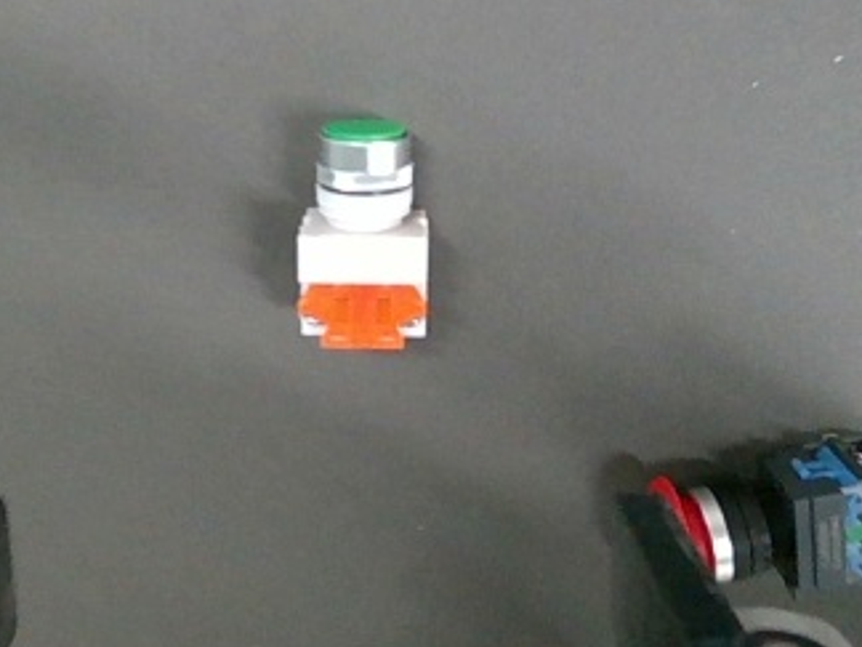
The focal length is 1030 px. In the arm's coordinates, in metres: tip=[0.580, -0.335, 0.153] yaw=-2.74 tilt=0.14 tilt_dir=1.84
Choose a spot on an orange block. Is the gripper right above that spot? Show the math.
Orange block: pixel (357, 315)
Spot straight below the gripper: (352, 290)
Gap right in the picture ≈ 0.001 m
Gap up in the picture ≈ -0.008 m
Picture right, in the arm's axes = (cos(yaw), sin(yaw)) = (cos(-2.74), sin(-2.74)) = (-0.920, -0.391)
Picture up, in the arm's axes = (-sin(yaw), cos(yaw)) = (0.391, -0.920)
Move = gap right * picture right + gap up * picture up = 0.001 * (-0.920, -0.391) + (-0.008) * (0.391, -0.920) = (-0.004, 0.007) m
Goal = tip + move = (0.580, -0.335) + (-0.004, 0.007) = (0.576, -0.328) m
Distance to move = sqrt((-0.004)^2 + 0.007^2) = 0.008 m
Lined up (within 0.02 m)? 0.008 < 0.02, so yes
